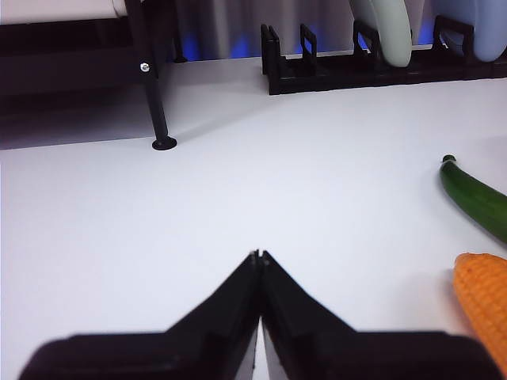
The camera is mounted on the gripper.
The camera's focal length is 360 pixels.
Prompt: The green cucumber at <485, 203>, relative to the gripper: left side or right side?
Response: right

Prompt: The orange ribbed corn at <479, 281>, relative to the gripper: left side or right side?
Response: right

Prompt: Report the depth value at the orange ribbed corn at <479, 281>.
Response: approximately 8.0 inches

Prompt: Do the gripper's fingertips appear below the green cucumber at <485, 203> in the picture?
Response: yes

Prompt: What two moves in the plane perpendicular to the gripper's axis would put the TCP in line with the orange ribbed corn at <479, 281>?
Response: 4.9 inches right, 1.9 inches down

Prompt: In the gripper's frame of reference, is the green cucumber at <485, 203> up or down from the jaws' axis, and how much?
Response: 1.4 inches down

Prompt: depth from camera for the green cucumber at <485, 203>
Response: approximately 11.0 inches

